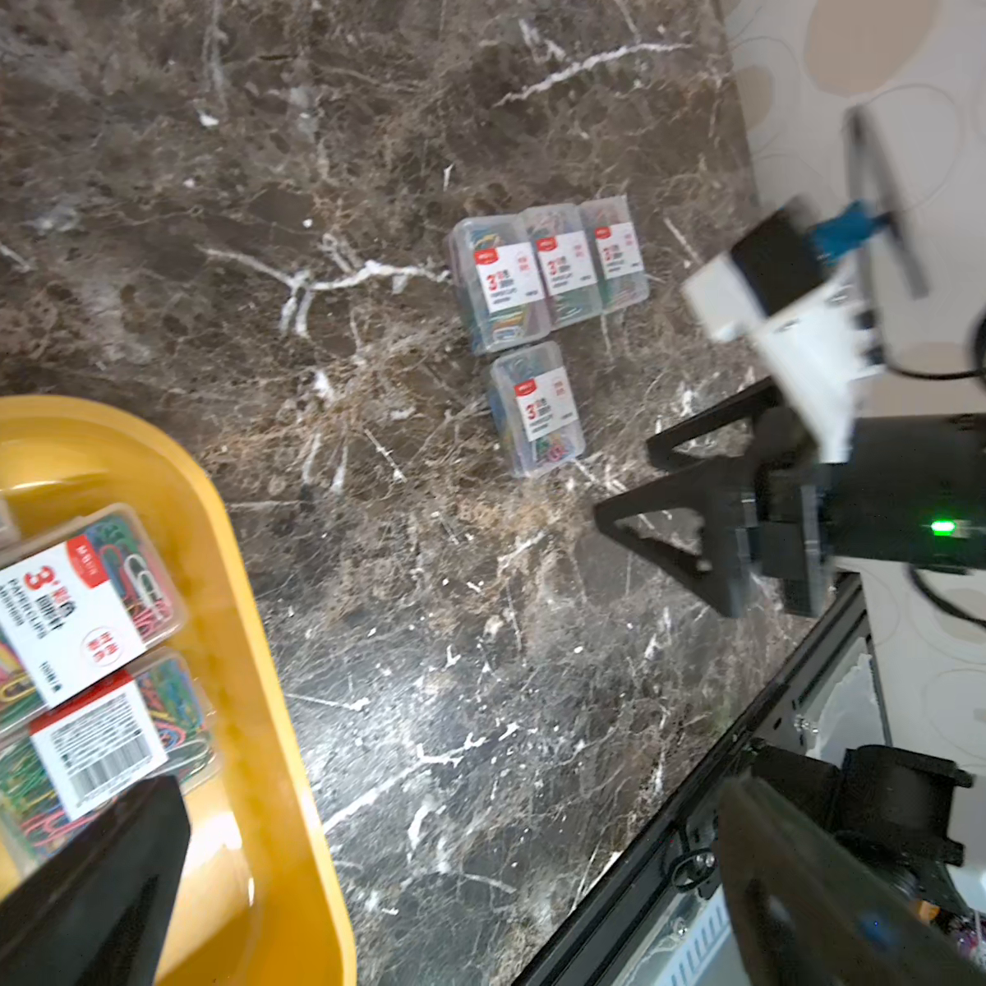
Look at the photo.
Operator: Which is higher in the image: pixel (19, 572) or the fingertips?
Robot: pixel (19, 572)
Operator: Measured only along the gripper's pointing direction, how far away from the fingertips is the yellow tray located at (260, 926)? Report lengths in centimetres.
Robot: 6.7 cm
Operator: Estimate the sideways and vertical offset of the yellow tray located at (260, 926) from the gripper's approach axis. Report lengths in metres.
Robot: 0.078 m left; 0.167 m down
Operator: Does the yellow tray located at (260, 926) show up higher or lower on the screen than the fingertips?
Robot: lower
